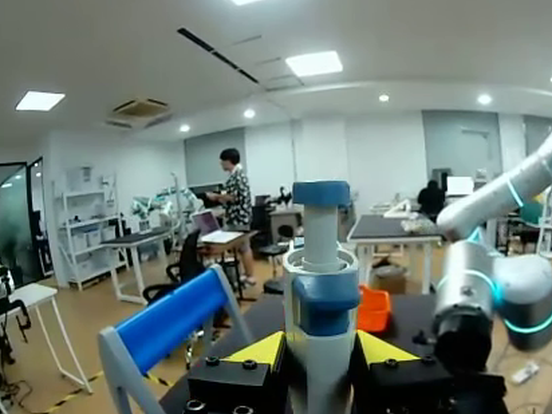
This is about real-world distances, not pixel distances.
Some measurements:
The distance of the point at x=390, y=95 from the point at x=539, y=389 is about 4.40 meters.
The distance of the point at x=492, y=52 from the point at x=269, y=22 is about 2.53 meters.
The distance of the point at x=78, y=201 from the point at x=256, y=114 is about 3.51 meters.
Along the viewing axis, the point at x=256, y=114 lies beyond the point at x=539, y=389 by 4.26 meters.
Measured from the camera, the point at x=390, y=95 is 4.13 meters away.
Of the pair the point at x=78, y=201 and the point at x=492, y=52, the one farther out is the point at x=78, y=201.
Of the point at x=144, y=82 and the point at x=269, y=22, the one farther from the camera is the point at x=144, y=82.
